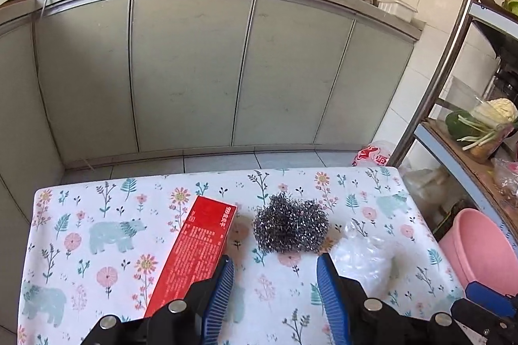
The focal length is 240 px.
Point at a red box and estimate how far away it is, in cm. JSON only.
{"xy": [192, 251], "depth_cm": 18.9}
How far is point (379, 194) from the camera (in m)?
0.33
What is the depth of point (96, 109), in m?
0.66
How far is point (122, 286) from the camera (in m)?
0.17
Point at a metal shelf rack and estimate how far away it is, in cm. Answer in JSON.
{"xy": [450, 158], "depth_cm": 47.7}
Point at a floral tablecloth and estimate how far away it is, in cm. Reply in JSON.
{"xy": [82, 247], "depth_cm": 18.2}
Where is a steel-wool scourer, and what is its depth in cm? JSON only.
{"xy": [290, 224], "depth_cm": 22.5}
